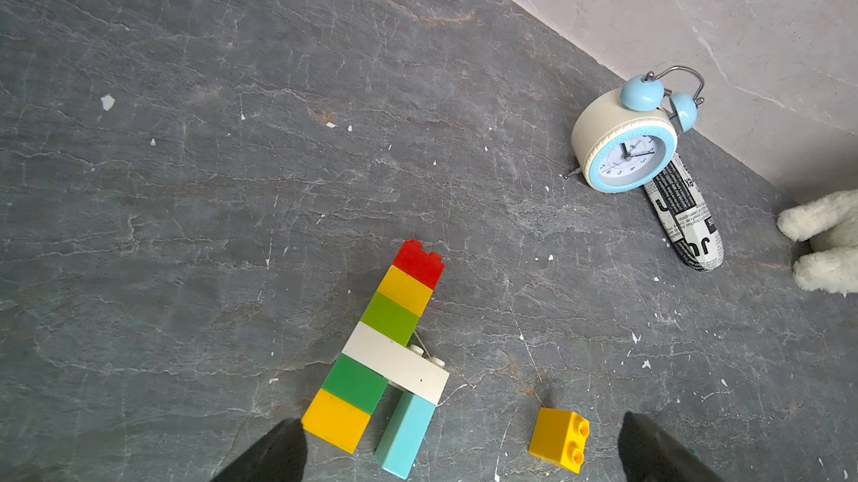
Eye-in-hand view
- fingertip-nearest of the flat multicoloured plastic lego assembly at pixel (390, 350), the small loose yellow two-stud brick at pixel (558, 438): The flat multicoloured plastic lego assembly.
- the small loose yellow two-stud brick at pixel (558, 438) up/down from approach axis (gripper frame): Down: 11.7 cm.
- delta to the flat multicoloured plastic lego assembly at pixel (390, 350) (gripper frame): Left: 4.4 cm, down: 4.9 cm, forward: 8.9 cm.
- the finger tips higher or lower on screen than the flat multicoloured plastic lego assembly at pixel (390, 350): Lower.
